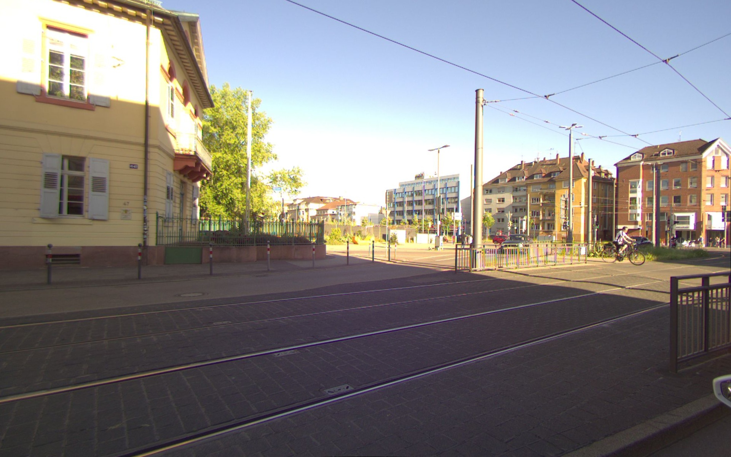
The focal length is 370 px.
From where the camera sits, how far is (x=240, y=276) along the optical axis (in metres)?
11.3

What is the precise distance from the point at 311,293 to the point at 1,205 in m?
11.0

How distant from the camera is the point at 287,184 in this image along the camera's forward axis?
58.7 metres

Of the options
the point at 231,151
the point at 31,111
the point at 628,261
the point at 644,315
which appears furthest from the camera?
the point at 231,151

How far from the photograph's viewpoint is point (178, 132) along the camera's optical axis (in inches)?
648

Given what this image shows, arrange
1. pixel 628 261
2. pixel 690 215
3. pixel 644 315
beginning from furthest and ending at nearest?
pixel 690 215
pixel 628 261
pixel 644 315

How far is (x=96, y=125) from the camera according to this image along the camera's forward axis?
13.0 metres

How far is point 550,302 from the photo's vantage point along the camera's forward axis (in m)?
7.48

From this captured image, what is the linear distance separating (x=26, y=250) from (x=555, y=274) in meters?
17.1

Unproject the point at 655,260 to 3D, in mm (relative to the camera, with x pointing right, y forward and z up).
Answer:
(14673, 19154, -1441)

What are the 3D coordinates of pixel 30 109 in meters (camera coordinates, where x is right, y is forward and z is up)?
(-10.84, 12.04, 3.77)

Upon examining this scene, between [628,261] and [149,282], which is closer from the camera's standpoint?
[149,282]

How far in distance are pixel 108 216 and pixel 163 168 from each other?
9.60 ft

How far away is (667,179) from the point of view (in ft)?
247

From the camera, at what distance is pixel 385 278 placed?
10.4m

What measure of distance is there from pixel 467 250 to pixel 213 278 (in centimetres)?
822

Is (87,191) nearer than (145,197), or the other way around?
(87,191)

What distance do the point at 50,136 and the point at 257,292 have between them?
33.1 ft

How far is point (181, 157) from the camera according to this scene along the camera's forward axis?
16349mm

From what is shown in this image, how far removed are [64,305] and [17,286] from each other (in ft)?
11.2

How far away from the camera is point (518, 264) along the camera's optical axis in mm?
15045

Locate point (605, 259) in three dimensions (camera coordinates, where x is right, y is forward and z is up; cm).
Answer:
(1182, 1868, -138)

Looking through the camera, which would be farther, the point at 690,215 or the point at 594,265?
the point at 690,215
